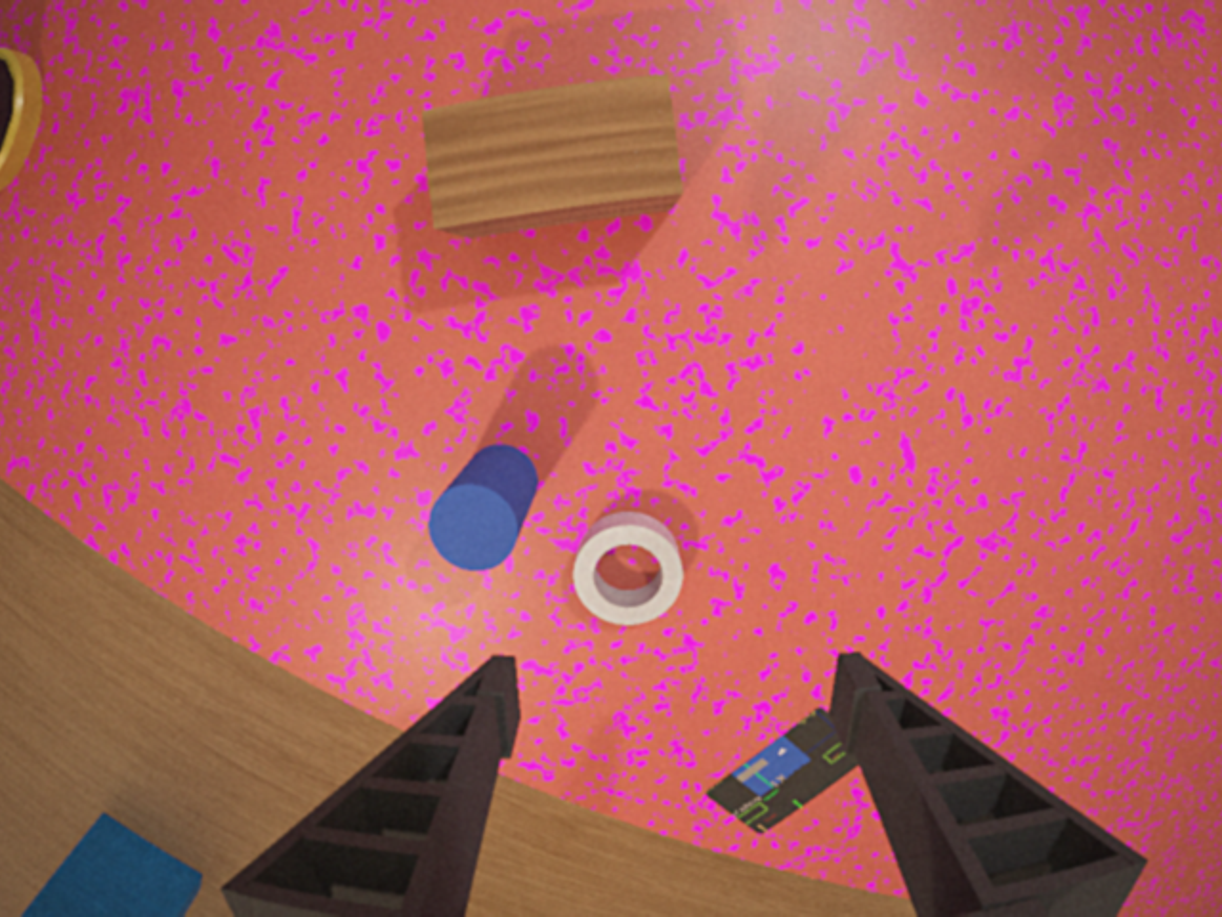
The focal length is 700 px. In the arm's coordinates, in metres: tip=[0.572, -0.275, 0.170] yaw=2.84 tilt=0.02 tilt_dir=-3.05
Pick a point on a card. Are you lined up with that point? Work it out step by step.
Card: pixel (785, 774)
Where the gripper would land: (651, 494)
Offset right in the picture ≈ 0.077 m
Offset up in the picture ≈ -0.170 m
Picture right, in the arm's axes = (cos(yaw), sin(yaw)) = (cos(2.84), sin(2.84)) = (-0.955, 0.297)
Picture up, in the arm's axes = (-sin(yaw), cos(yaw)) = (-0.297, -0.955)
Move = offset right * picture right + offset up * picture up = 0.077 * (-0.955, 0.297) + (-0.170) * (-0.297, -0.955) = (-0.023, 0.185) m
New position = tip + move = (0.572, -0.275) + (-0.023, 0.185) = (0.549, -0.090) m
Distance to move = sqrt((-0.023)^2 + 0.185^2) = 0.186 m
Lined up (within 0.02 m)? 0.186 >= 0.02, so no
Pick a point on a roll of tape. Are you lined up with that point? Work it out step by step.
Roll of tape: pixel (617, 598)
Where the gripper would land: (651, 494)
Offset right in the picture ≈ -0.016 m
Offset up in the picture ≈ -0.048 m
Picture right, in the arm's axes = (cos(yaw), sin(yaw)) = (cos(2.84), sin(2.84)) = (-0.955, 0.297)
Picture up, in the arm's axes = (-sin(yaw), cos(yaw)) = (-0.297, -0.955)
Move = offset right * picture right + offset up * picture up = -0.016 * (-0.955, 0.297) + (-0.048) * (-0.297, -0.955) = (0.030, 0.041) m
New position = tip + move = (0.572, -0.275) + (0.030, 0.041) = (0.602, -0.234) m
Distance to move = sqrt(0.030^2 + 0.041^2) = 0.051 m
Lined up (within 0.02 m)? 0.051 >= 0.02, so no
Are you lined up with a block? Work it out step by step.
Block: pixel (552, 157)
Where the gripper would land: (651, 494)
Offset right in the picture ≈ -0.039 m
Offset up in the picture ≈ 0.142 m
Picture right, in the arm's axes = (cos(yaw), sin(yaw)) = (cos(2.84), sin(2.84)) = (-0.955, 0.297)
Picture up, in the arm's axes = (-sin(yaw), cos(yaw)) = (-0.297, -0.955)
Move = offset right * picture right + offset up * picture up = -0.039 * (-0.955, 0.297) + 0.142 * (-0.297, -0.955) = (-0.005, -0.147) m
New position = tip + move = (0.572, -0.275) + (-0.005, -0.147) = (0.567, -0.422) m
Distance to move = sqrt((-0.005)^2 + (-0.147)^2) = 0.147 m
Lined up (within 0.02 m)? 0.147 >= 0.02, so no
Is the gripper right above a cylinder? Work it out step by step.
Cylinder: pixel (484, 509)
Where the gripper would land: (651, 494)
Offset right in the picture ≈ -0.065 m
Offset up in the picture ≈ 0.015 m, ignoring height (the point only appears below the landing spot because of the viewpoint)
Picture right, in the arm's axes = (cos(yaw), sin(yaw)) = (cos(2.84), sin(2.84)) = (-0.955, 0.297)
Picture up, in the arm's axes = (-sin(yaw), cos(yaw)) = (-0.297, -0.955)
Move = offset right * picture right + offset up * picture up = -0.065 * (-0.955, 0.297) + 0.015 * (-0.297, -0.955) = (0.058, -0.034) m
New position = tip + move = (0.572, -0.275) + (0.058, -0.034) = (0.630, -0.309) m
Distance to move = sqrt(0.058^2 + (-0.034)^2) = 0.067 m
Lined up (within 0.02 m)? 0.067 >= 0.02, so no
